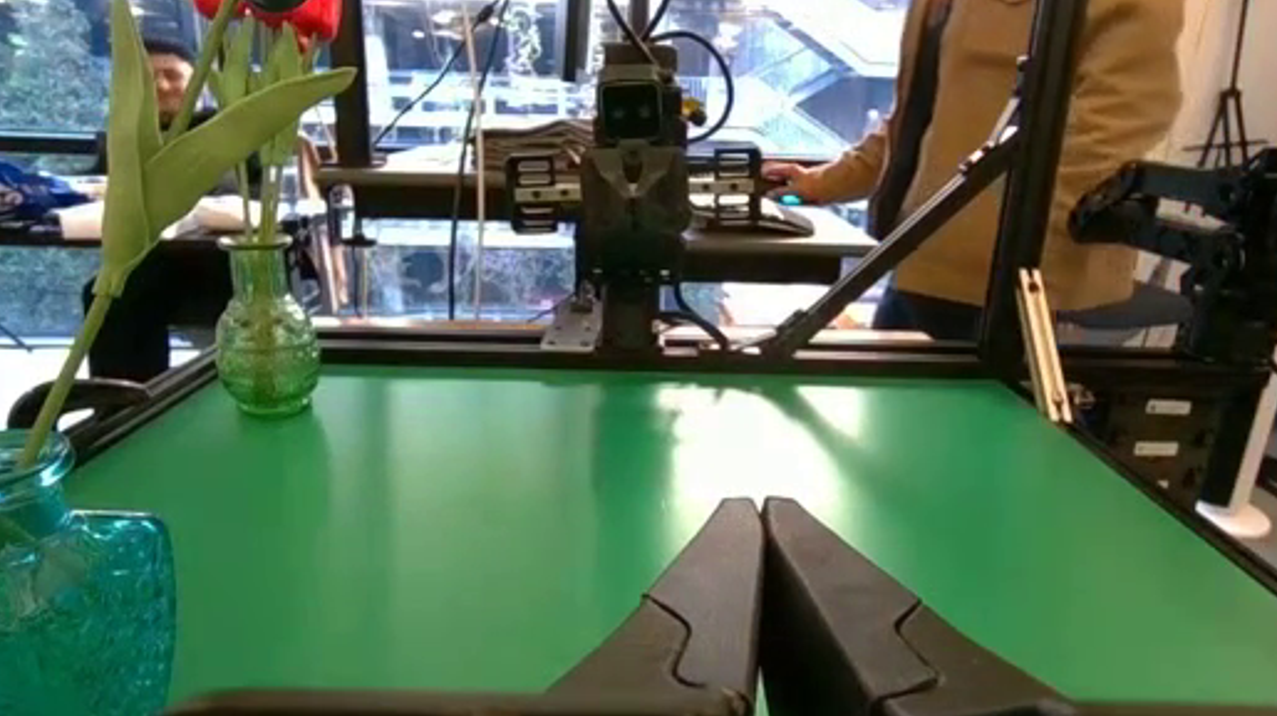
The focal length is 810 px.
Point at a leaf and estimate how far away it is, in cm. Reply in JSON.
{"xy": [192, 164], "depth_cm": 26.0}
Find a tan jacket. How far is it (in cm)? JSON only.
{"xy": [1129, 73], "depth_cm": 85.9}
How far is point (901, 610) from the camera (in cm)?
7.1
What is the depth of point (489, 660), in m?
0.366
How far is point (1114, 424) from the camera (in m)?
0.810
